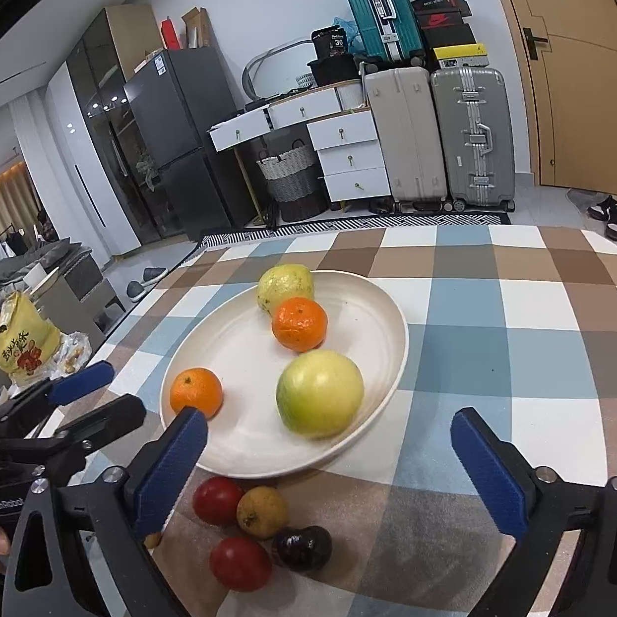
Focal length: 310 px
Tell me whether the cream plate at x=235, y=341 has to head closer to the camera or farther from the camera to reach the large green-yellow fruit at x=319, y=394.
Closer
If the large green-yellow fruit at x=319, y=394 were pushed to the yellow-green fruit at x=285, y=287, would it move closer to the viewer or farther from the viewer?
Farther
Must the orange at x=195, y=392 go left or right to be in the horizontal centre of the picture?
Right
The direction from the yellow-green fruit at x=285, y=287 to the large green-yellow fruit at x=319, y=394 in the image: down or up?
Down
Which direction, right or left, gets the large green-yellow fruit at x=319, y=394 over to the orange at x=195, y=392?
Left
Measured from the camera's view, what's the offset of the orange at x=195, y=392 from the yellow-green fruit at x=285, y=287 in left/right, up/down and forward/back? I need it in millimeters.
Left 64 millimeters, then down 86 millimeters, then back 56 millimeters
Given a maximum jaw aperture of 30 millimeters, is the large green-yellow fruit at x=319, y=394 too wide to be grasped between the jaws? Return a boolean.
True
